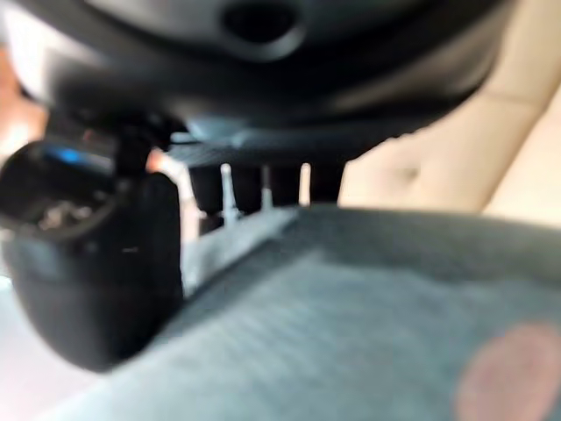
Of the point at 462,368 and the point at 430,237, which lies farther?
the point at 430,237

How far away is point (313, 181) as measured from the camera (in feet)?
0.38

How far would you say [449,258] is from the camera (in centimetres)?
7.0

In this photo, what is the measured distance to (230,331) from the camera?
0.06 metres

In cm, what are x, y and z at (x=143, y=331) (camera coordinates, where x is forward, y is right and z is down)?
(7.2, -3.7, 3.0)

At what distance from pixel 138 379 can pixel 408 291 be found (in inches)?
2.68

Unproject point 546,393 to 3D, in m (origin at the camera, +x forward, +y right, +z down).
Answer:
(0.050, 0.052, 0.034)

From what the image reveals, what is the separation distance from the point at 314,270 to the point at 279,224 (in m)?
0.03

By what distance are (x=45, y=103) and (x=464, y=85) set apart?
87mm

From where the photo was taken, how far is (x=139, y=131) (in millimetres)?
61

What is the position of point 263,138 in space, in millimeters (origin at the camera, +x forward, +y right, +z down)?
(64, -4, -20)

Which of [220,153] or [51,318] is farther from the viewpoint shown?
[220,153]

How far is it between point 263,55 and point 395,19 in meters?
0.02

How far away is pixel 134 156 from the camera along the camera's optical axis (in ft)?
0.20

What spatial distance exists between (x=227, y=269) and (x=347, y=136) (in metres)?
0.05

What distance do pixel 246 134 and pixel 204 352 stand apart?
5.1cm

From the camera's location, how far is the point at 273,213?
0.10 meters

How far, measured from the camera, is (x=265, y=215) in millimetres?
106

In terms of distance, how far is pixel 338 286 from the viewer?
67 millimetres

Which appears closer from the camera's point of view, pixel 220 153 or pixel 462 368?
pixel 462 368

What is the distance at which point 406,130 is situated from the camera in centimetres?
6.4
